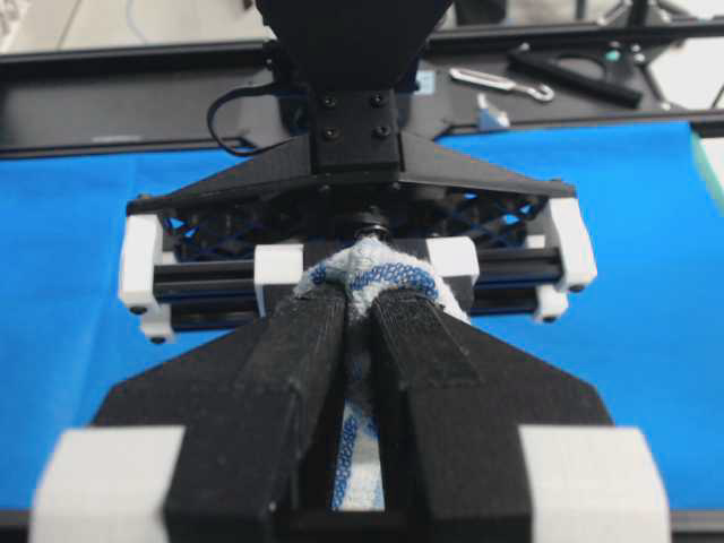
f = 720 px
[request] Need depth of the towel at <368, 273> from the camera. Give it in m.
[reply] 0.139
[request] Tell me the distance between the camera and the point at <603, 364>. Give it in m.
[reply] 0.503
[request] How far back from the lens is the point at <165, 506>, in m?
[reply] 0.067
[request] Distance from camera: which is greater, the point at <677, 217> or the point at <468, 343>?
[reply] point at <677, 217>
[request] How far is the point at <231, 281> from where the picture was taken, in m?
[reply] 0.228
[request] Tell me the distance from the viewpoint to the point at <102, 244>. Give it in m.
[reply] 0.613
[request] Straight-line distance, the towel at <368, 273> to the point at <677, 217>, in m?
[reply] 0.538
